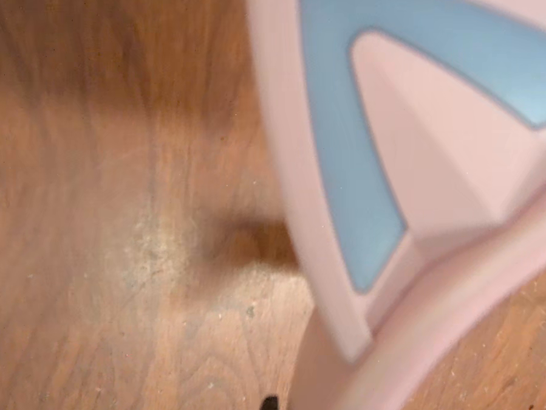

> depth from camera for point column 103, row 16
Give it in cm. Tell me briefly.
Close to 11.4 cm.
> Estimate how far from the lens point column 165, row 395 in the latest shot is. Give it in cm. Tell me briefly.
17.8 cm or so.
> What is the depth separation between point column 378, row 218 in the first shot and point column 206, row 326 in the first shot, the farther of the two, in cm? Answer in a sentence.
It's 10.6 cm deeper.
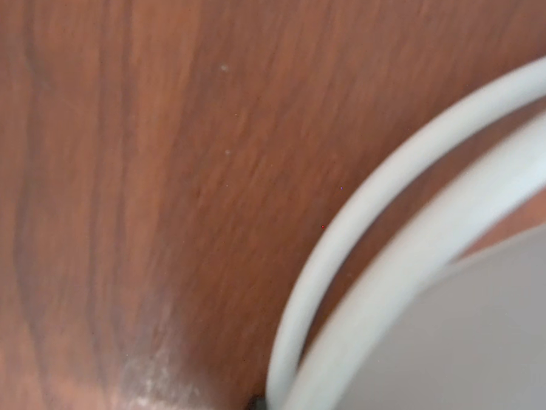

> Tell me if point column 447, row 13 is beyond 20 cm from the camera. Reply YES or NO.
NO
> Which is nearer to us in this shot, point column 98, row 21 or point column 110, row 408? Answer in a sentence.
Point column 98, row 21 is nearer.
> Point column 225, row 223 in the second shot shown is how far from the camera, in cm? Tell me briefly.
9.0 cm from the camera.
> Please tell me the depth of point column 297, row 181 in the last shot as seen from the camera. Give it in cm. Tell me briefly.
Looks like 8.8 cm.
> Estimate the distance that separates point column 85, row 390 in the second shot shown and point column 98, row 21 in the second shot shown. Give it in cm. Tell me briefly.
Somewhere around 7.6 cm.
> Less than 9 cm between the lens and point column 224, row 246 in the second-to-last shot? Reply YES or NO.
NO
